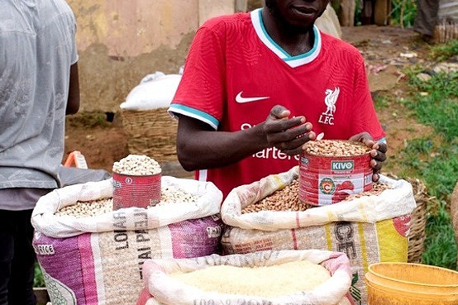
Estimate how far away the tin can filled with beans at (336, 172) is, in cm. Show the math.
Endpoints: (298, 173), (373, 173)
Actual size ≈ 17.4 cm
Size in pixels = 373 - 298 = 75 px
Focal length ≈ 880 px
Depth = focal length × actual size / size in pixels = 880 × 17.4 / 75 = 204.2 cm
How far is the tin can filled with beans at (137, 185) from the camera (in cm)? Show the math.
Endpoints: (136, 154), (136, 207)
Actual size ≈ 12.5 cm
Size in pixels = 207 - 154 = 53 px
Depth = focal length × actual size / size in pixels = 880 × 12.5 / 53 = 207.5 cm
